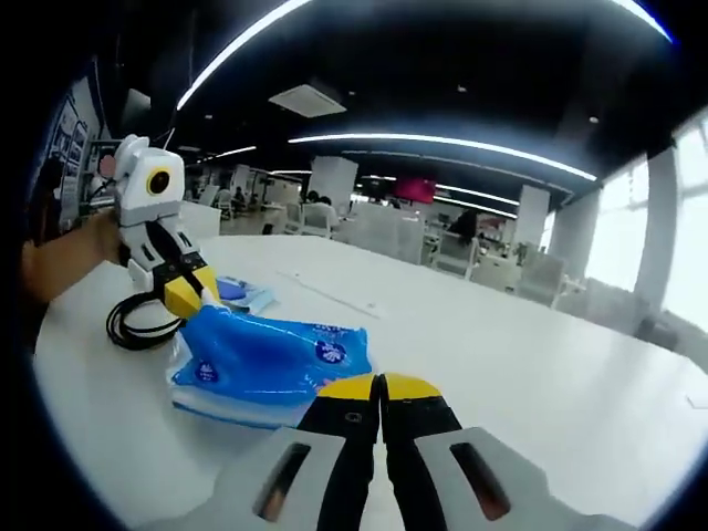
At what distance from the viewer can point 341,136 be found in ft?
13.496

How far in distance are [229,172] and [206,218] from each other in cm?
382.5

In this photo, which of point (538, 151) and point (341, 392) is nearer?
point (341, 392)

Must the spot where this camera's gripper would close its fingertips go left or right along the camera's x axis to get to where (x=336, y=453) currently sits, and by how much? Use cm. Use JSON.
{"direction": "left", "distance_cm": 2.3}

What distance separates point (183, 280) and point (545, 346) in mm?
615

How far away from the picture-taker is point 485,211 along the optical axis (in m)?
4.942

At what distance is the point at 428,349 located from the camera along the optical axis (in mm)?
339

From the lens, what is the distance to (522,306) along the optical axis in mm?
693

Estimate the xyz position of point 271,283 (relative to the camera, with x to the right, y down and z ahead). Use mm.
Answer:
(-217, 29, 453)

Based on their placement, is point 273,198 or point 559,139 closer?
point 559,139

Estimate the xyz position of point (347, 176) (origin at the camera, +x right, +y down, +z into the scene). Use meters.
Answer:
(-0.639, -2.071, 4.940)

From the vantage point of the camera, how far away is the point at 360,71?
7.177 ft

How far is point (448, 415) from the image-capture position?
6.9 centimetres

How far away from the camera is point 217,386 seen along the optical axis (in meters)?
0.118

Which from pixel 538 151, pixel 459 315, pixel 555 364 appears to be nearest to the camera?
pixel 555 364

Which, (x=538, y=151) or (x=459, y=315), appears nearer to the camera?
(x=459, y=315)

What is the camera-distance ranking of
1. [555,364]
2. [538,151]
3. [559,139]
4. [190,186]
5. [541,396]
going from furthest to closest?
[190,186]
[538,151]
[559,139]
[555,364]
[541,396]

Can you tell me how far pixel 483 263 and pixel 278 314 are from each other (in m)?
2.803

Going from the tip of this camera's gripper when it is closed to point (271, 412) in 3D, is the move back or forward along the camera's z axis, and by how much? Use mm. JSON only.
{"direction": "forward", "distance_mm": 32}

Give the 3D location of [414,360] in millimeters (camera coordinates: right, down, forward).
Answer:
(51, 124, 303)

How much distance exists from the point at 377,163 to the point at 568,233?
4.701m

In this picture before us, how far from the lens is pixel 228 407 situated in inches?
5.79

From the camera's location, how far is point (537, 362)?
331mm

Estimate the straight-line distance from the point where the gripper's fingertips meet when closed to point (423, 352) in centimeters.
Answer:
21.6

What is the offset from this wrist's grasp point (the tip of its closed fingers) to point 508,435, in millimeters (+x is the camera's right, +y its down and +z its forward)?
(126, 118, 44)

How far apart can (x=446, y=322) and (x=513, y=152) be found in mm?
4148

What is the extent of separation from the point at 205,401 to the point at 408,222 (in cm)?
149.5
